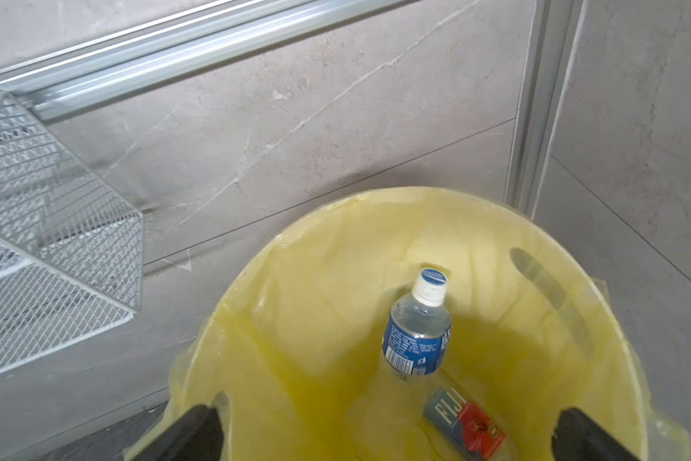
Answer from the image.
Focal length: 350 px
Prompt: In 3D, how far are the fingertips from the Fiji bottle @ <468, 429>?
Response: The Euclidean distance from the gripper fingertips to the Fiji bottle @ <468, 429> is 35.2 cm.

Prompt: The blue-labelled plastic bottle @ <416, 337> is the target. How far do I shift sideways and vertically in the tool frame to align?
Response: To line the gripper up with the blue-labelled plastic bottle @ <416, 337> in its own frame, it should move 3.0 cm to the right and 14.6 cm down.

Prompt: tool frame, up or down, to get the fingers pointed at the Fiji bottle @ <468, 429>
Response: For pointing at the Fiji bottle @ <468, 429>, the required vertical shift in gripper coordinates is down.

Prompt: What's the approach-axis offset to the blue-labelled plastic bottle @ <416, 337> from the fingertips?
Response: Projected onto the approach axis, the distance from the fingertips to the blue-labelled plastic bottle @ <416, 337> comes to 18.1 cm.

